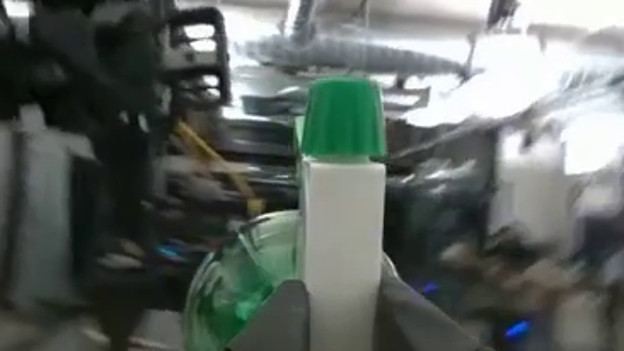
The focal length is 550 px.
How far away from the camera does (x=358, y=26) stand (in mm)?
4954

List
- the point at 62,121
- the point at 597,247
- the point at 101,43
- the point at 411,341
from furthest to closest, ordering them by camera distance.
1. the point at 597,247
2. the point at 62,121
3. the point at 101,43
4. the point at 411,341

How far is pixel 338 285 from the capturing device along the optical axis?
0.101m

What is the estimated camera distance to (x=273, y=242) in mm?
162

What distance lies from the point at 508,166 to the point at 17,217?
172.61 inches

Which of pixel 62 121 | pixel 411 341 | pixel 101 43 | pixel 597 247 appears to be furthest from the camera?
pixel 597 247

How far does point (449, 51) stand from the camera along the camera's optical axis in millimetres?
4999

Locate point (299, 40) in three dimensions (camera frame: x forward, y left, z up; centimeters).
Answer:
(487.0, 11.9, 117.0)

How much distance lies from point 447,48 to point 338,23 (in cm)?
99.0

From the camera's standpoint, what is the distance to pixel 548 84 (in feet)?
16.538

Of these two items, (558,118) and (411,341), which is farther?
(558,118)

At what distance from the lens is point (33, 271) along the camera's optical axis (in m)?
4.520

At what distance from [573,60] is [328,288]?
5.538 meters

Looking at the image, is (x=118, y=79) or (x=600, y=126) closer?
(x=118, y=79)

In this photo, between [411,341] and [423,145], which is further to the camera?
[423,145]

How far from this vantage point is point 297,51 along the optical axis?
489.3 cm

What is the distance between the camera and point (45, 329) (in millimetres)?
1413

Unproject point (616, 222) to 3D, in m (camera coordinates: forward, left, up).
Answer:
(4.897, -2.640, -0.414)

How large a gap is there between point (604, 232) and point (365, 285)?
546.5 cm

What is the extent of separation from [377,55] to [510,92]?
4.097 ft

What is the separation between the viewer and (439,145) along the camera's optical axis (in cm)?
534.0

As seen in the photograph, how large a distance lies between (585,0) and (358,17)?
1.711 metres

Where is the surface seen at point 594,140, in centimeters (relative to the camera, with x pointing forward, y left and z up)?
(502.3, -249.1, 30.2)
